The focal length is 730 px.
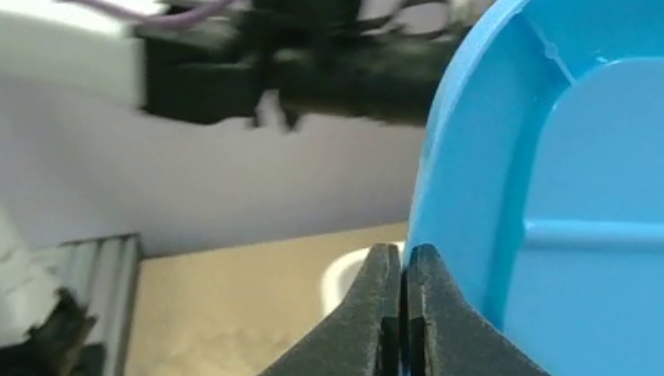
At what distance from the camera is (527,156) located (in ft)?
0.56

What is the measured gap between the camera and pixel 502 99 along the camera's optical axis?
0.16 meters

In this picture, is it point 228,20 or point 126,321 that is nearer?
point 228,20

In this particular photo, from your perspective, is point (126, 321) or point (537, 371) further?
point (126, 321)

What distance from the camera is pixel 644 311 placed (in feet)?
0.60

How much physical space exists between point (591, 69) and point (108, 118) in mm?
777

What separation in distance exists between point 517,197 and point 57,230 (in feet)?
2.88

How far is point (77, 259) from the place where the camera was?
949 millimetres

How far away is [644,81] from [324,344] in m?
0.12

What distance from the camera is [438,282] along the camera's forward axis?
11.5 cm

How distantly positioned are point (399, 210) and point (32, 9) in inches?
23.87

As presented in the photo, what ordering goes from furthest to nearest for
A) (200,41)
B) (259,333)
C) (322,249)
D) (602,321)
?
(322,249) → (259,333) → (200,41) → (602,321)

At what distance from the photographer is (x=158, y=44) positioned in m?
0.44

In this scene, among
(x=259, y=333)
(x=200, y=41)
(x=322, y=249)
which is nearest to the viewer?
(x=200, y=41)

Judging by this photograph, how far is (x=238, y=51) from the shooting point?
1.448ft

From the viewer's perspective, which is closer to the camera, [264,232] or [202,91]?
[202,91]

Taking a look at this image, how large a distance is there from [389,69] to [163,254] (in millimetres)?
631

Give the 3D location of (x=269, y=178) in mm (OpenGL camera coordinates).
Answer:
(-77, 12, -935)

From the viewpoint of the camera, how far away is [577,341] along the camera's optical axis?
7.15 inches

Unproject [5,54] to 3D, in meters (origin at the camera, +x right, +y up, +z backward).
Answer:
(-0.198, 0.082, -0.463)

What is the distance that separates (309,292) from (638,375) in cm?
69.8

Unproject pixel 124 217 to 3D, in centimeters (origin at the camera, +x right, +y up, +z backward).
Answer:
(-26.0, -3.7, -95.6)

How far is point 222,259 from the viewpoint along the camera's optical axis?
3.065 feet
